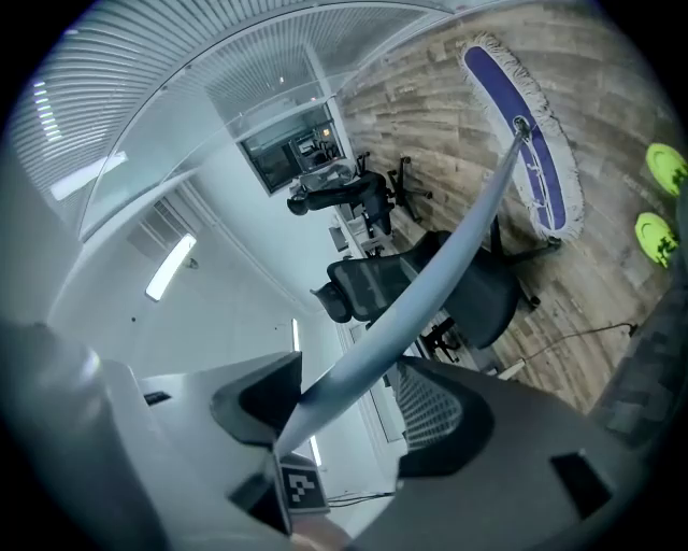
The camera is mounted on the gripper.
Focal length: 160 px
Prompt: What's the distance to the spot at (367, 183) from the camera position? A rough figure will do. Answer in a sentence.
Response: Looking through the camera, the spot at (367, 183) is about 141 cm away.

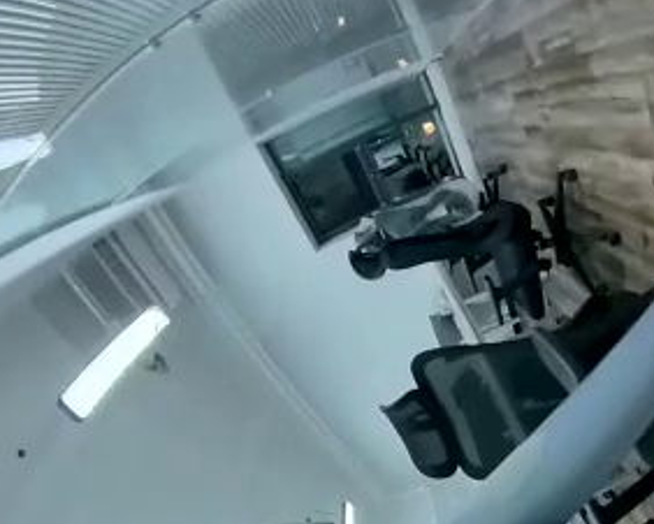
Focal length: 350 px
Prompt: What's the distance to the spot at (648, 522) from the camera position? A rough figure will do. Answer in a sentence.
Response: Looking through the camera, the spot at (648, 522) is about 138 cm away.

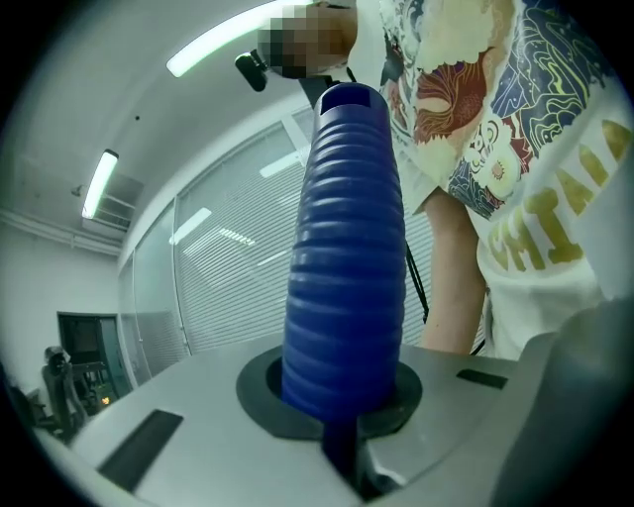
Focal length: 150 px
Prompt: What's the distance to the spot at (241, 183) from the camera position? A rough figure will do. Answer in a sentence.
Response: Looking through the camera, the spot at (241, 183) is about 92 cm away.

